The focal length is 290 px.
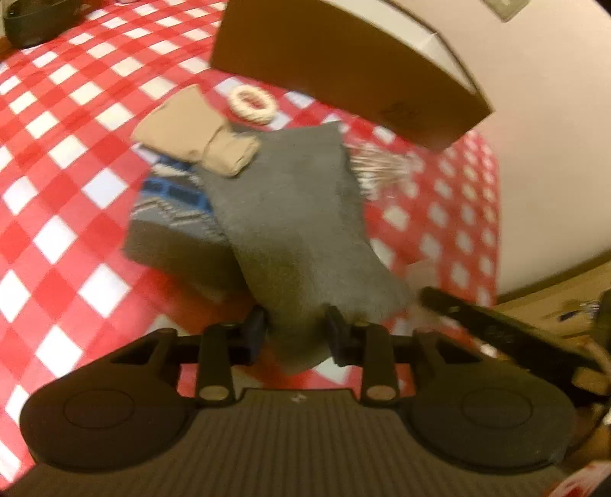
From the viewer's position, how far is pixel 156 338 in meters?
0.083

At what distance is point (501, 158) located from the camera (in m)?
0.525

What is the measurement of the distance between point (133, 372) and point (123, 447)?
26mm

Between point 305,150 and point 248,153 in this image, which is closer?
point 248,153

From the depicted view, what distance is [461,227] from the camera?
13.20 inches

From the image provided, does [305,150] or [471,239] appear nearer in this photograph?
[305,150]

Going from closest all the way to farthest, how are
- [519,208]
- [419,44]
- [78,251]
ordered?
[78,251] → [419,44] → [519,208]

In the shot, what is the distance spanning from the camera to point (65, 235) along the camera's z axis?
0.481 feet

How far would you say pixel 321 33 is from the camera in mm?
220

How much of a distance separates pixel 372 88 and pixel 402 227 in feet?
0.525

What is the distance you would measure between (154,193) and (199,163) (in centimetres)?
3.9

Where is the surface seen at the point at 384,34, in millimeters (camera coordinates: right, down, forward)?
(84, -202, 214)

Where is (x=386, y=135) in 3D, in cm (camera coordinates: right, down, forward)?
(11.4, -13.8, 33.7)

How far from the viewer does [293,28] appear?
0.215 meters

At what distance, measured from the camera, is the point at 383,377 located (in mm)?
65

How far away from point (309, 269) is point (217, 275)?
0.059 metres

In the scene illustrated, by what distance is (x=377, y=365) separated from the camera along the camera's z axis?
0.230ft
